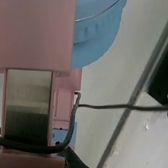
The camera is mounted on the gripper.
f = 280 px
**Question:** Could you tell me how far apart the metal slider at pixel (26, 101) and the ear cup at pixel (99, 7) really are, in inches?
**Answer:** 2.3 inches

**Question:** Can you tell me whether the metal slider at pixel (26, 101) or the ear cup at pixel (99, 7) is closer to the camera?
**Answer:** The metal slider

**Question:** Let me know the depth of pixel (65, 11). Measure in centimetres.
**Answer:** 10.2 centimetres

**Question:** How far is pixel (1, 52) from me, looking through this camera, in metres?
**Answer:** 0.097 metres

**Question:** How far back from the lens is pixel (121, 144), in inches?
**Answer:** 16.9 inches

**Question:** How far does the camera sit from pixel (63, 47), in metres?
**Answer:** 0.099 metres

